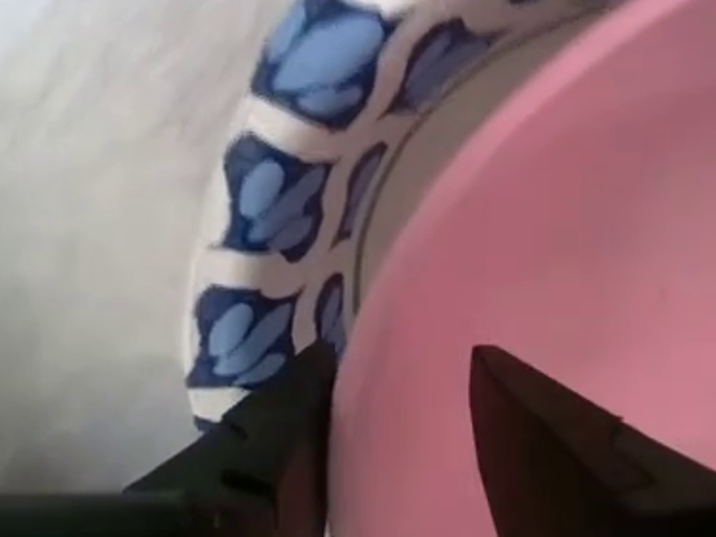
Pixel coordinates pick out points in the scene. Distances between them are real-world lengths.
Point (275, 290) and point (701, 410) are 10.6 centimeters apart.
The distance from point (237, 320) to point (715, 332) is 10.9 centimeters.
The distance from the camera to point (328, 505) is 9.2 centimeters.
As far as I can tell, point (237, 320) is 10.8 centimeters from the camera.
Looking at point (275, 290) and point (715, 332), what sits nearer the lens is point (275, 290).
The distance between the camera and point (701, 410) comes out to 14.8 centimeters.
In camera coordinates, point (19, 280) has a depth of 17.5 centimeters.
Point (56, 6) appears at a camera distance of 15.3 centimeters.
